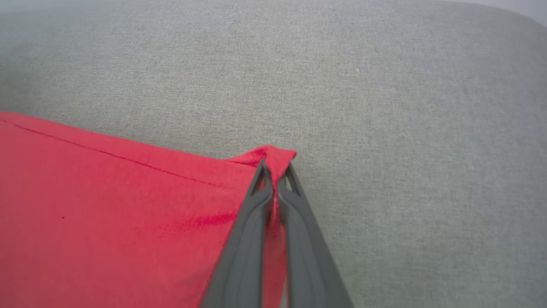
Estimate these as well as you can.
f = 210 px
What distance is the spot at pixel [124, 285] from the camera at? Use cm. Leave out the unit. -> 13.9
Can you tell me which is farther away, the spot at pixel [292, 17] or the spot at pixel [166, 167]? -> spot at pixel [292, 17]
how far is the spot at pixel [292, 17] from the spot at pixel [124, 285] in real life
Use cm. Leave out the unit. -> 30.0
How far does the camera sit from the spot at pixel [59, 87]? Use cm. Leave out the unit. -> 22.7
What is the distance between the camera and the spot at pixel [445, 33]? Use cm. Leave out the unit. -> 22.0
Camera distance of the spot at pixel [39, 104]? Use cm. Leave out the unit. -> 22.0
